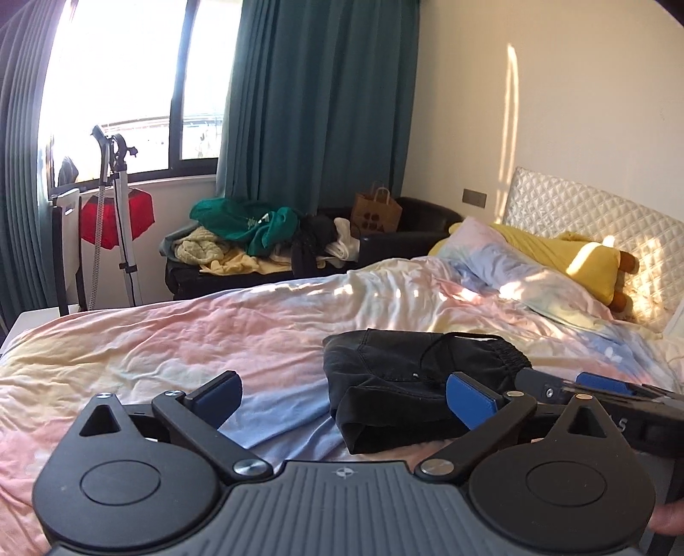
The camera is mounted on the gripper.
Question: Of the spot at 133,274 and the spot at 142,351, which has the smaller depth? Answer in a sentence.
Answer: Of the spot at 133,274 and the spot at 142,351, the one in front from the camera's view is the spot at 142,351.

Question: Tell me if the spot at 293,454 is nearer to the camera than 0.6 m. Reply YES or NO.
Answer: YES

Question: How far is the spot at 106,235 away from the spot at 142,351? (Unit: m) No need to be exact. Answer in a sentence.
Answer: A string stretched from the spot at 106,235 to the spot at 142,351 would measure 1.0 m.

Question: What's the z-distance of the spot at 106,235 from the camera? (Unit: m) No need to be exact. Answer in a sentence.
Answer: In camera coordinates, the spot at 106,235 has a depth of 1.2 m.

Question: Could you estimate how far the spot at 142,195 is from the camera? (Unit: m) No need to be exact. Answer in a sentence.
Answer: Judging by eye, the spot at 142,195 is 1.3 m from the camera.

Question: The spot at 203,235 — depth? (Unit: m) No need to be exact. Answer in a sentence.
Answer: The spot at 203,235 lies at roughly 1.6 m from the camera.

